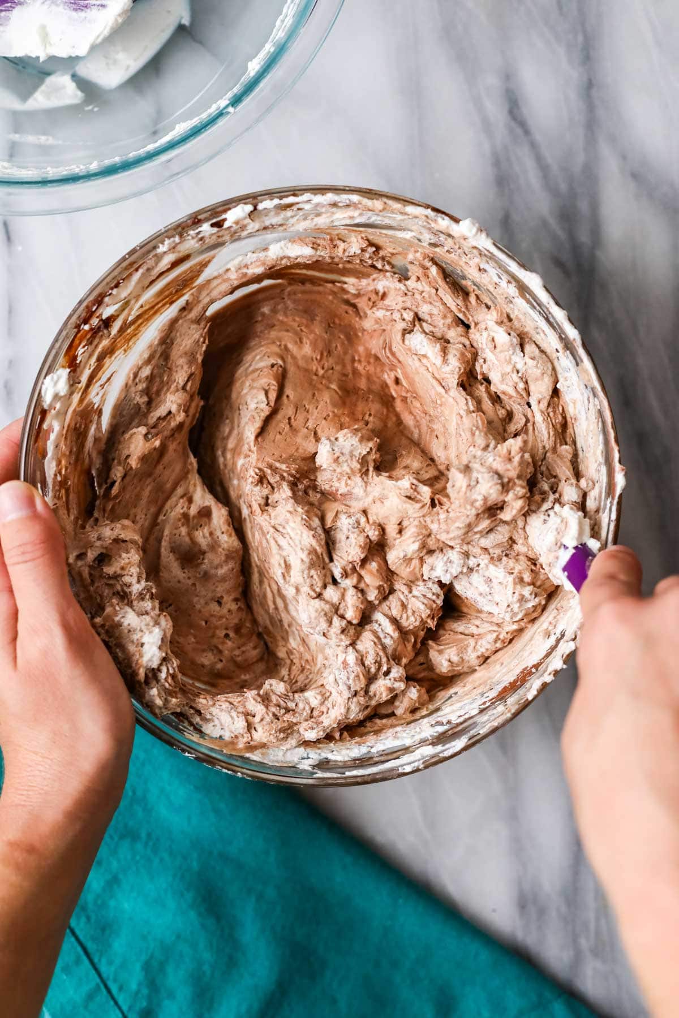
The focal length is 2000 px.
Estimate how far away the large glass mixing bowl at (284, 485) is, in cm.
81.3
